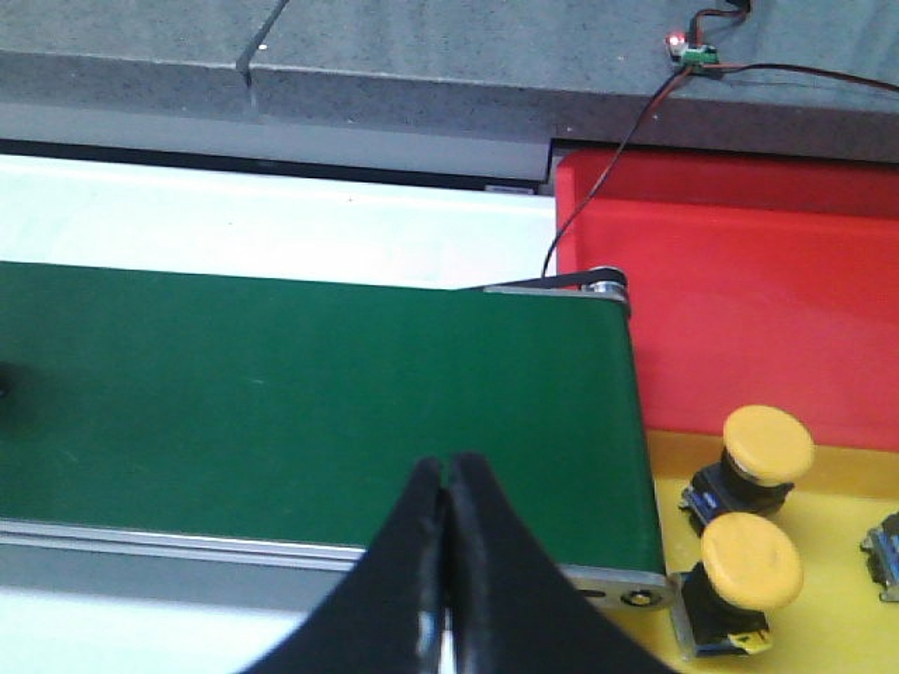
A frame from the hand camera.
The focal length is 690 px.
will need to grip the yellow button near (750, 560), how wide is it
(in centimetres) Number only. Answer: 3.6
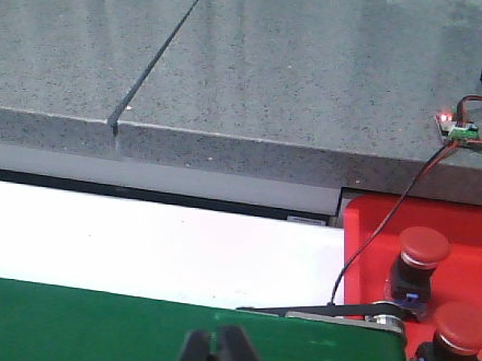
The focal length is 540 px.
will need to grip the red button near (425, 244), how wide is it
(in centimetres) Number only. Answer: 3.6
